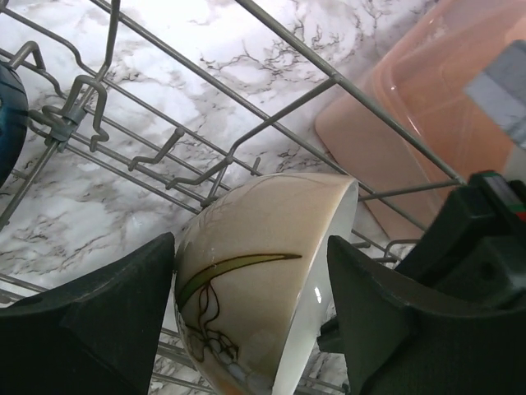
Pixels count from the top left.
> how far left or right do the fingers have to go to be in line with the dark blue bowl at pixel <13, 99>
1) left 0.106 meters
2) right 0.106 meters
1)
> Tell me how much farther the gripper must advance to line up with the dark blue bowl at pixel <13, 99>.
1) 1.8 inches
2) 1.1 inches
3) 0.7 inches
1)
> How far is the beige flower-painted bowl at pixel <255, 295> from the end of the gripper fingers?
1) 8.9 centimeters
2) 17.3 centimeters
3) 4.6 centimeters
3)
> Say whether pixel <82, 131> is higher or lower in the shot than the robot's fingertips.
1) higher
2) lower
1)
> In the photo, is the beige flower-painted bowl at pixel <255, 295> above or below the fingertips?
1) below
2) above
1)
